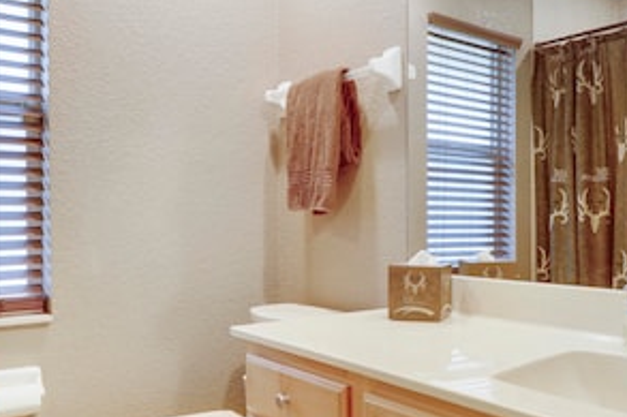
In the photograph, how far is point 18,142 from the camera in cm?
224

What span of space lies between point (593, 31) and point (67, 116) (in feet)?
5.51

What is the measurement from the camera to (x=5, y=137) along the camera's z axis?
87.5 inches

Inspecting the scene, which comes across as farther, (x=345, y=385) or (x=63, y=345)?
(x=63, y=345)

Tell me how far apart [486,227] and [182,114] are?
1.26m

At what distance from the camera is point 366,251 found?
2172 mm

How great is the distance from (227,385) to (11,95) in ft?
4.15

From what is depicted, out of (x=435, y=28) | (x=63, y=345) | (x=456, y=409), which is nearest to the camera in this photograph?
(x=456, y=409)

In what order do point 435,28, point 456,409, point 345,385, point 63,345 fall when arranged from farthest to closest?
point 63,345 → point 435,28 → point 345,385 → point 456,409

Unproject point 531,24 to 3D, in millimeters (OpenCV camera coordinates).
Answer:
(581, -487, 1625)

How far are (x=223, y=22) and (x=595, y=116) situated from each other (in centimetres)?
157

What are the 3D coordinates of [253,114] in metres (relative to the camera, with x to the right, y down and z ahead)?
(-0.22, -0.37, 2.63)

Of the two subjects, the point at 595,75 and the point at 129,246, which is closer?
the point at 595,75

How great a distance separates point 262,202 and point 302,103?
0.50 m

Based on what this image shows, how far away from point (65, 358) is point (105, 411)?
0.24 meters

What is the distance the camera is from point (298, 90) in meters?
2.34

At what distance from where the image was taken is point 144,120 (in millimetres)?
2404

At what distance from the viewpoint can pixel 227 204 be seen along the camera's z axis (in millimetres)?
2556

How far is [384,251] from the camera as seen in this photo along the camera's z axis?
6.85 ft

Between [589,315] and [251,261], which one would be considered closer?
[589,315]

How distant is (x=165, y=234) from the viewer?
7.97 ft

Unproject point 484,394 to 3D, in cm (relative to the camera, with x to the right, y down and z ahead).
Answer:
(28, 30, 98)

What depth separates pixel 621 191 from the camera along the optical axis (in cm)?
140
